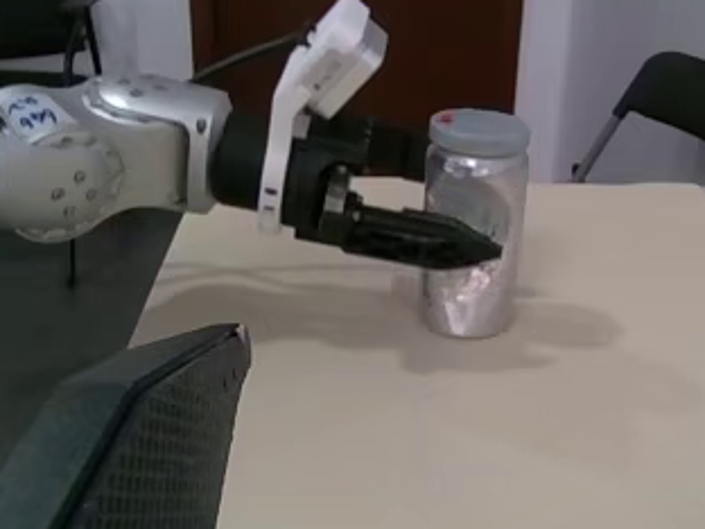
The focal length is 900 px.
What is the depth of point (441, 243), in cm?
42.7
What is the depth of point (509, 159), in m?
0.43
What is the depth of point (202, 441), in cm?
8.6
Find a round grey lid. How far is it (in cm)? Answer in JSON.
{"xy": [471, 132], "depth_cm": 42.8}
